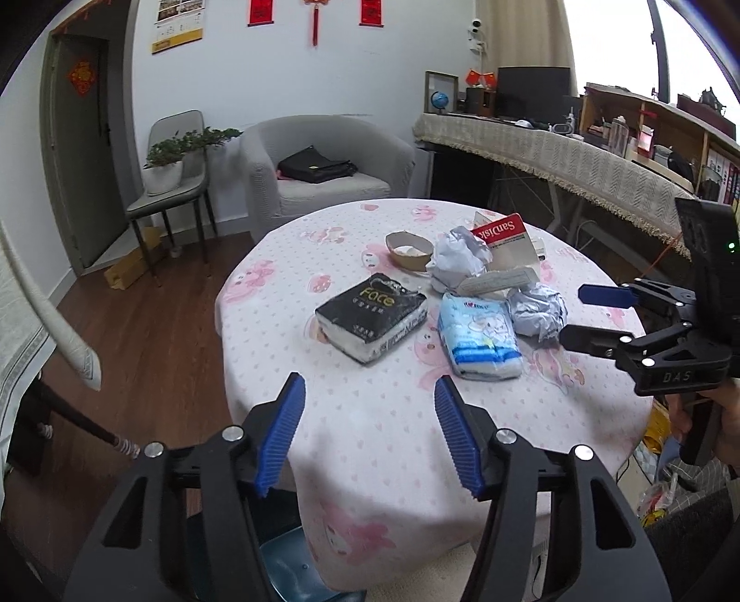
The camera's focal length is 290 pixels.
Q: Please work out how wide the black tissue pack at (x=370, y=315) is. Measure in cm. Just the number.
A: 7.7
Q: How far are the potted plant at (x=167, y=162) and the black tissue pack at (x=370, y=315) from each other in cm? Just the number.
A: 131.3
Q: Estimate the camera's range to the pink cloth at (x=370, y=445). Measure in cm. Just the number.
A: 14.5
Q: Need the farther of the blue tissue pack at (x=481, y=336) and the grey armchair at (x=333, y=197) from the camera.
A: grey armchair
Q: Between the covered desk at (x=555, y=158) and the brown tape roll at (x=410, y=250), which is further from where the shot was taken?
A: covered desk
